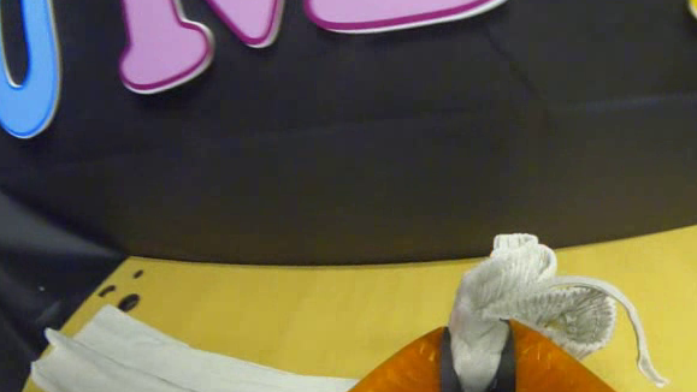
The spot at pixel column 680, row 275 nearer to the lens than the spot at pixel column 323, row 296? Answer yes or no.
Yes.
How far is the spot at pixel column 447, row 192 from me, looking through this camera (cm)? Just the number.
38.5
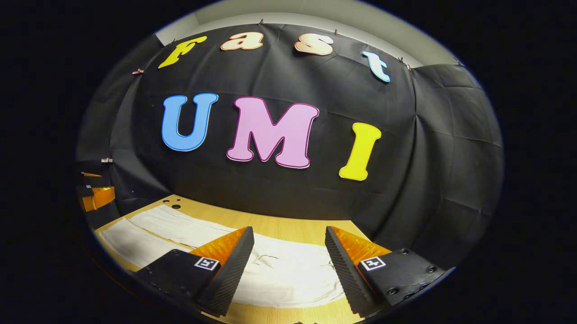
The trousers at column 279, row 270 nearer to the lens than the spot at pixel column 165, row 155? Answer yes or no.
Yes.
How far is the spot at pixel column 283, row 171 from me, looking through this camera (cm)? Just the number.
58.6
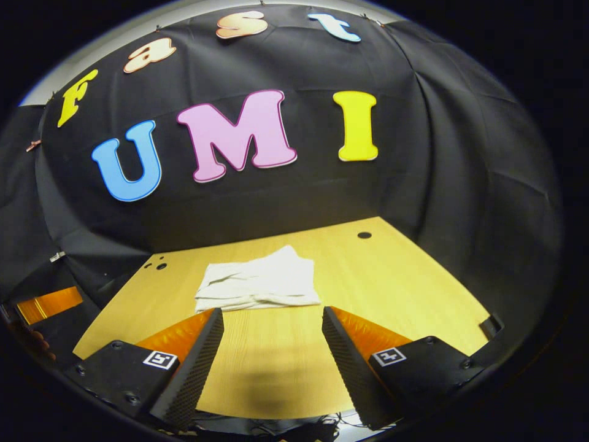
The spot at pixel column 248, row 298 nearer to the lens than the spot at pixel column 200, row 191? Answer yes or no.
Yes.
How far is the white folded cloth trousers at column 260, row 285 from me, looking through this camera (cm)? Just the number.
50.9
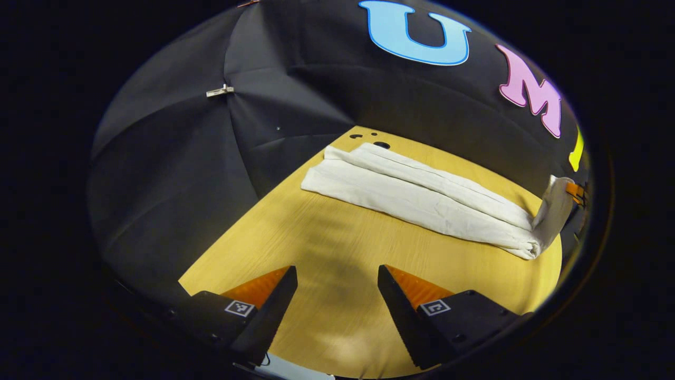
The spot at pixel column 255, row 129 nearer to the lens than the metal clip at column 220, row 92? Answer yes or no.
No.
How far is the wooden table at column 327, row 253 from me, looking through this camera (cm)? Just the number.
23.8
